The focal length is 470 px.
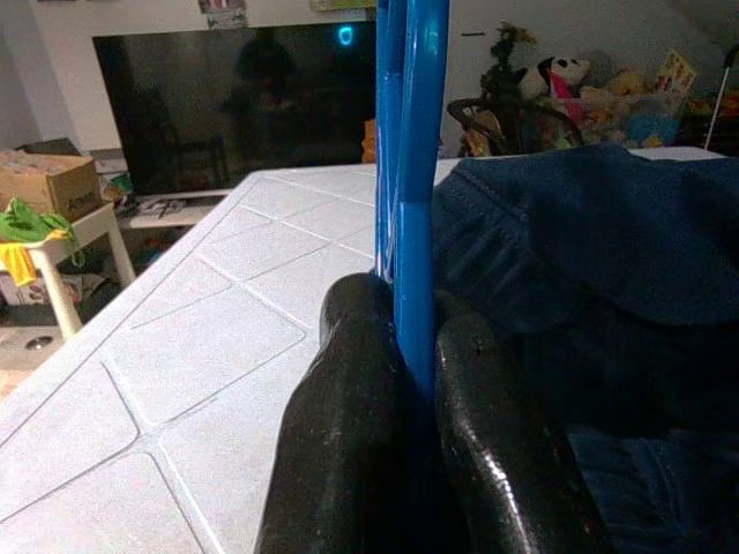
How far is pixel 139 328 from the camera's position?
34.4 centimetres

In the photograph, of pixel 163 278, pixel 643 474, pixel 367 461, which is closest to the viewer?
pixel 367 461

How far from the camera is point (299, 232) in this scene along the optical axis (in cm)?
52.7

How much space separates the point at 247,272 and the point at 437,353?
0.380 meters

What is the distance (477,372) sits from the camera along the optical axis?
0.064 m

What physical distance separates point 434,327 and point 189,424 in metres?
0.219

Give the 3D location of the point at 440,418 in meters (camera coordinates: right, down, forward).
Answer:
(0.009, 0.020, 0.065)

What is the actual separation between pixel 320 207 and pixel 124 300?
28.8cm

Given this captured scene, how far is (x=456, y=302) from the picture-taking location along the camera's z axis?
79 millimetres

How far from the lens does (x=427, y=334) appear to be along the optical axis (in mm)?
71

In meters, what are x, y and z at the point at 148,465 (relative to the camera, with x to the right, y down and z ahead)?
(-0.108, 0.092, 0.224)

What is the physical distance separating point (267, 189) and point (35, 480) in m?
0.549

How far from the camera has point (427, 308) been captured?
7.2 cm

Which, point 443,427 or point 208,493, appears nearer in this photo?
point 443,427

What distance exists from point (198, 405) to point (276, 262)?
207 mm

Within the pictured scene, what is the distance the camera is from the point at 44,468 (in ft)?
0.734

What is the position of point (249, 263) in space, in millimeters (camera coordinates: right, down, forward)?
(-119, -9, 450)

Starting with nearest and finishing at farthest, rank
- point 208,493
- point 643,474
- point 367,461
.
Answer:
point 367,461 < point 643,474 < point 208,493

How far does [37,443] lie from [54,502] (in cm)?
4.7

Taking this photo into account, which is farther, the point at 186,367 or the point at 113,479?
the point at 186,367

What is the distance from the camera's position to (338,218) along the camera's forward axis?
567mm

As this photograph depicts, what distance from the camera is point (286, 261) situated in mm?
450

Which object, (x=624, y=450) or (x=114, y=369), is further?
(x=114, y=369)
